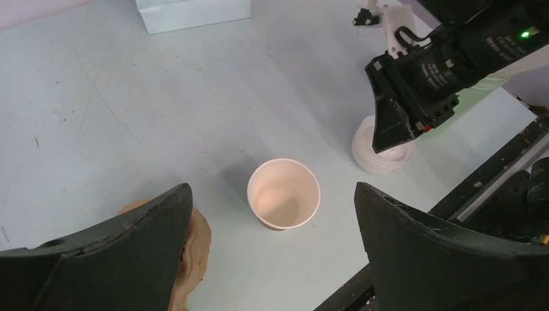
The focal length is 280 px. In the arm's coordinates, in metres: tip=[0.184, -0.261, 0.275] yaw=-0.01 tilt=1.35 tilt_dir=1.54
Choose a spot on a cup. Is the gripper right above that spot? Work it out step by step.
Cup: pixel (283, 184)
Spot straight below the gripper: (255, 255)
Gap right in the image ≈ 0.035 m
Gap up in the image ≈ 0.093 m
Image right, in the arm's axes = (cos(yaw), sin(yaw)) = (cos(-0.01), sin(-0.01)) = (1.000, -0.010)
Image up, in the arm's axes = (-sin(yaw), cos(yaw)) = (0.010, 1.000)
Move = gap right × image right + gap up × image up = 0.035 × (1.000, -0.010) + 0.093 × (0.010, 1.000) = (0.036, 0.093) m
New position = tip + move = (0.184, -0.261) + (0.036, 0.093) = (0.220, -0.168) m
Length of the move = √(0.036² + 0.093²) = 0.100 m
Lined up (within 0.02 m)? 0.100 ≥ 0.02, so no
